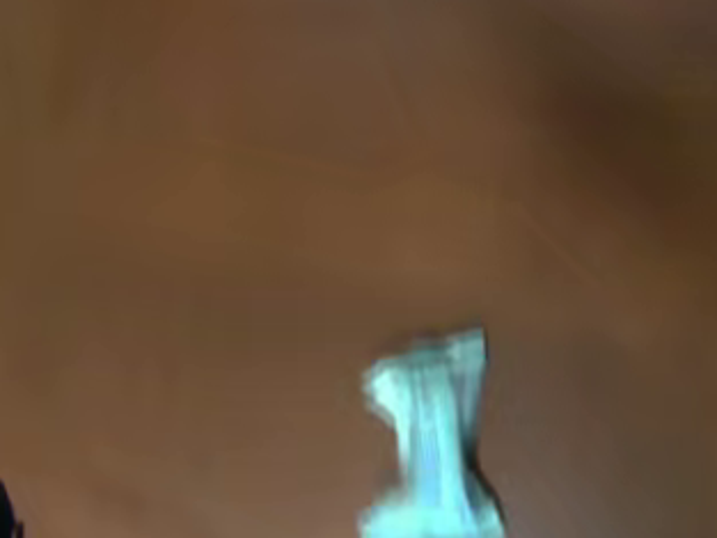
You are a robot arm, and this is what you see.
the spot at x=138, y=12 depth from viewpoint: 63 cm
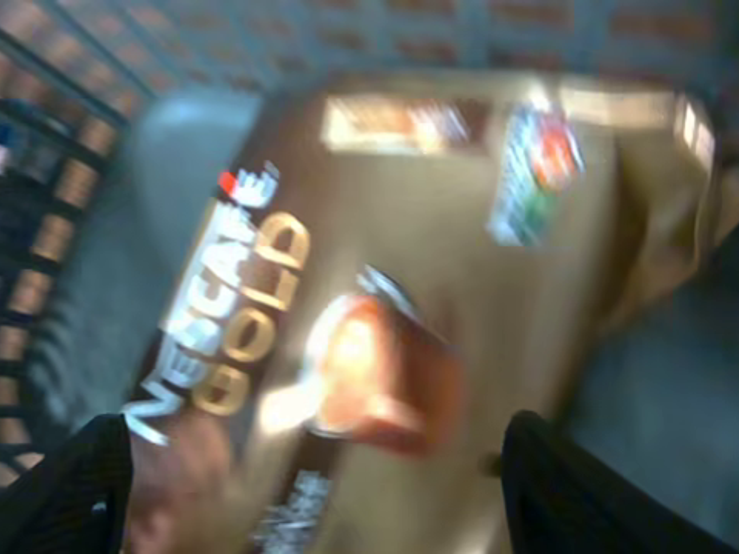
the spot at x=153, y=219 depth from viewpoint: 30 cm
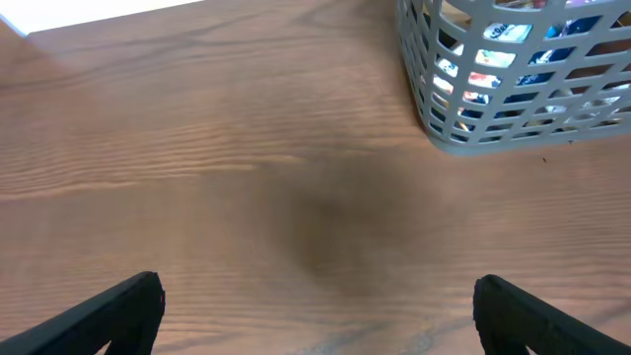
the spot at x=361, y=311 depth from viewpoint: 30 cm
